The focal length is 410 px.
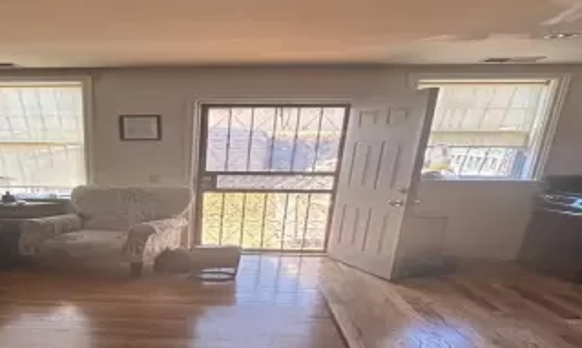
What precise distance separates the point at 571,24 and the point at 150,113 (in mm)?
3125

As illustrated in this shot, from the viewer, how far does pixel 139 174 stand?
420cm

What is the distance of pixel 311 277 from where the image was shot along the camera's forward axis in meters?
3.94

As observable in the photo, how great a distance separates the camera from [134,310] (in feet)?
8.82

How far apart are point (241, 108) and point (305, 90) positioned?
0.64m

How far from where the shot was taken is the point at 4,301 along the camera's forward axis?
99.0 inches

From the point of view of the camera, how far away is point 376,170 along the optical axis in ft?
14.1

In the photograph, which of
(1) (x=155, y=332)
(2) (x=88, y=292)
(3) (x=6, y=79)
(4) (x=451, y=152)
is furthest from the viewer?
(4) (x=451, y=152)

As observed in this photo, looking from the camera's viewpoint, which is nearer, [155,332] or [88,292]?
[155,332]

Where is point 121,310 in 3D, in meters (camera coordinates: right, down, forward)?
(-1.25, 1.00, 2.66)

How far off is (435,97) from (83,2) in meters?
2.77

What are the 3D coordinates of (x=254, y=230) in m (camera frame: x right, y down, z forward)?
(-0.51, 0.67, 4.75)

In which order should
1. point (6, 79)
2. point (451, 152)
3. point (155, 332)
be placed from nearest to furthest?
point (155, 332) → point (6, 79) → point (451, 152)

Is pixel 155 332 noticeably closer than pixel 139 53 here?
Yes

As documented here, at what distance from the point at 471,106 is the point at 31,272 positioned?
4.64 metres

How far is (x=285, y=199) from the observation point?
475cm

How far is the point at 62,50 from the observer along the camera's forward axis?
120 inches

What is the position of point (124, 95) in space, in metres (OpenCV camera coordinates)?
(-1.75, -0.81, 4.03)

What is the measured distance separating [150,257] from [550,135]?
13.3 ft

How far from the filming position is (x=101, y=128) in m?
4.01

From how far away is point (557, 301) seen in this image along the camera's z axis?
4.04m

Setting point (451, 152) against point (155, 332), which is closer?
point (155, 332)

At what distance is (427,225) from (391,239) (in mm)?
943
